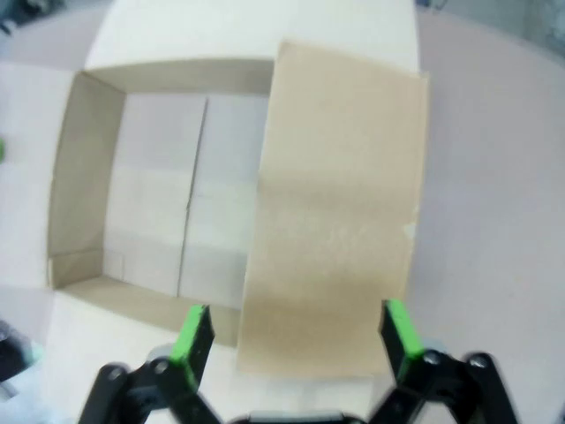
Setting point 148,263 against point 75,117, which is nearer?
point 75,117

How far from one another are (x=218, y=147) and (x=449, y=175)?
10.35 inches

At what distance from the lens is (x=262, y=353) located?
8.47 inches

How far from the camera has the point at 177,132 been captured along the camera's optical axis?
36.2 cm

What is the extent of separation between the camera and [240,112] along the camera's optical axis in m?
0.349

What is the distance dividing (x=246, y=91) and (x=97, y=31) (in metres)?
0.297

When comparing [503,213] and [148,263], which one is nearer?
[503,213]

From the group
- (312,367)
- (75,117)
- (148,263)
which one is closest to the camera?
(312,367)

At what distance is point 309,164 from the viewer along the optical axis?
211 millimetres

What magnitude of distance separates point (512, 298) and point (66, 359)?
52.0 centimetres

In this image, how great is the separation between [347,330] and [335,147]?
132 millimetres

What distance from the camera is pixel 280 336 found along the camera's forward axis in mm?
216

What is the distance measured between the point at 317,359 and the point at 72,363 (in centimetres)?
25.8

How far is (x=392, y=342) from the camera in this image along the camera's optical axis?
0.374ft

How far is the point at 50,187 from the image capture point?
0.916 feet

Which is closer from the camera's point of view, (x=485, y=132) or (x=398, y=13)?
(x=398, y=13)

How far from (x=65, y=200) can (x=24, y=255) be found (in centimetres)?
8.1

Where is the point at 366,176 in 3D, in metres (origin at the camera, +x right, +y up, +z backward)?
(0.059, 0.029, -0.217)

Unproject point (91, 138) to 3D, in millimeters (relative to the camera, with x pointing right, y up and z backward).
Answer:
(-229, 95, -328)

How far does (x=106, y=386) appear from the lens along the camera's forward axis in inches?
3.09

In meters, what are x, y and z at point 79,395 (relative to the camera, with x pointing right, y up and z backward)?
(-0.215, -0.188, -0.253)

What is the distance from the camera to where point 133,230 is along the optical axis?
0.373 meters

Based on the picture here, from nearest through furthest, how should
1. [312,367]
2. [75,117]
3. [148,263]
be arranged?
[312,367] → [75,117] → [148,263]
